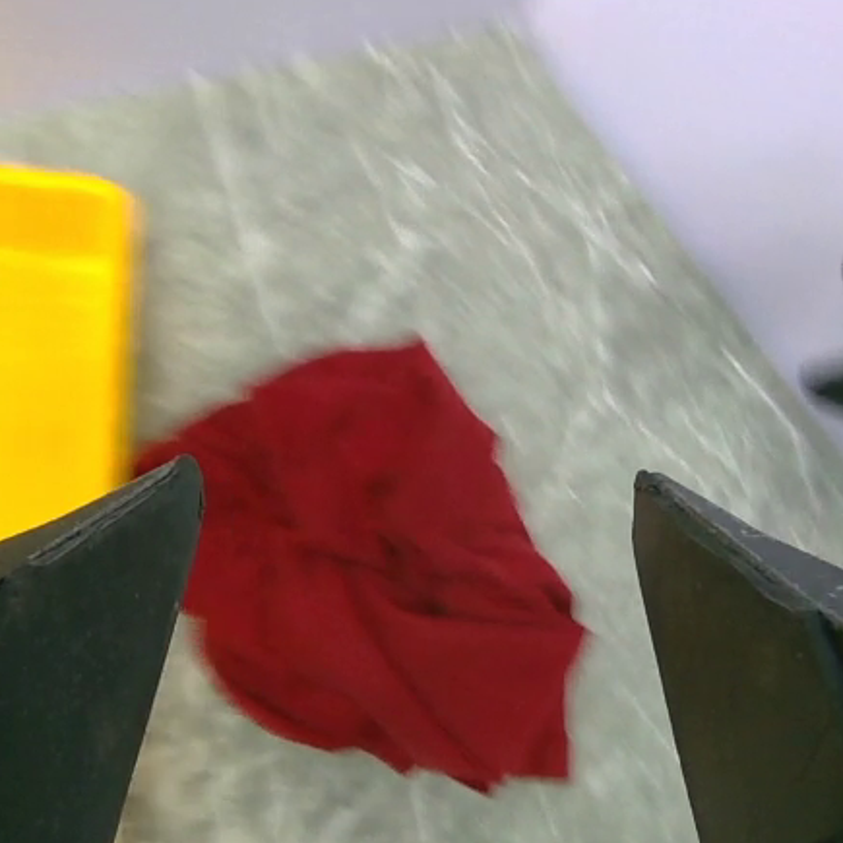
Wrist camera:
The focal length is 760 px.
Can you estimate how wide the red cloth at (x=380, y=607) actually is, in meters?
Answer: 0.191
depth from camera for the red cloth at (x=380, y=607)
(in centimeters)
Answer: 38.2
